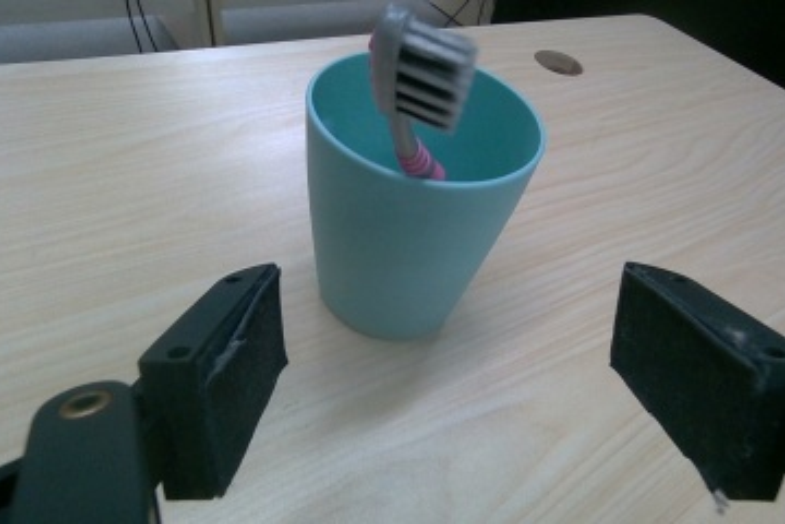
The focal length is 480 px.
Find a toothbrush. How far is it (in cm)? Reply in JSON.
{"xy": [421, 57], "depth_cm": 8.2}
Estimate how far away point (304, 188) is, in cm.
27.9
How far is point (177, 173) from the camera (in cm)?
26.9
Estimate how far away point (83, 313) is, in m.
0.203
